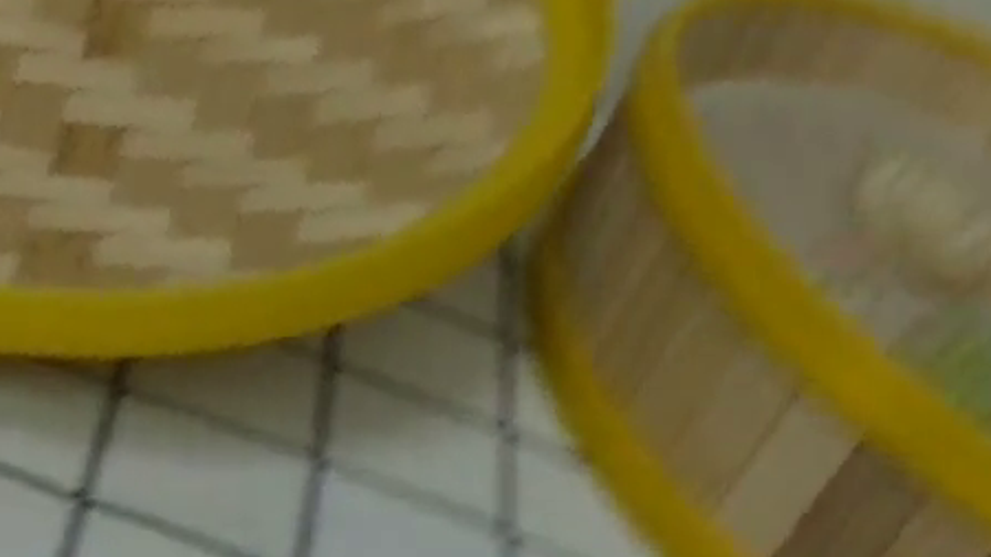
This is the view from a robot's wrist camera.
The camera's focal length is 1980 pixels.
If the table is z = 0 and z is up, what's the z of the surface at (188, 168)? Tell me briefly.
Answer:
Relative to the table, the height of the surface at (188, 168) is 1.3 in.
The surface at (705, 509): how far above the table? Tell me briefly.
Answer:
The surface at (705, 509) is 0.9 in above the table.
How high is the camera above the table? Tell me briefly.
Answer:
The lens's height over the table is 9.7 in.
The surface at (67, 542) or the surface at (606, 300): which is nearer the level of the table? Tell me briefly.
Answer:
The one that's lower is the surface at (67, 542).
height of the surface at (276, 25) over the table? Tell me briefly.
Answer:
Measured up from the table, the surface at (276, 25) is at 1.8 in.
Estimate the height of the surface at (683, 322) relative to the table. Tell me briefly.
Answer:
The surface at (683, 322) is 2.1 in above the table.
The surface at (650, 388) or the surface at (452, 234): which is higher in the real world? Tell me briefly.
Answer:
The one that's higher is the surface at (452, 234).
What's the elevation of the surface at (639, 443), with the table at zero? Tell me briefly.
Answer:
Relative to the table, the height of the surface at (639, 443) is 0.9 in.
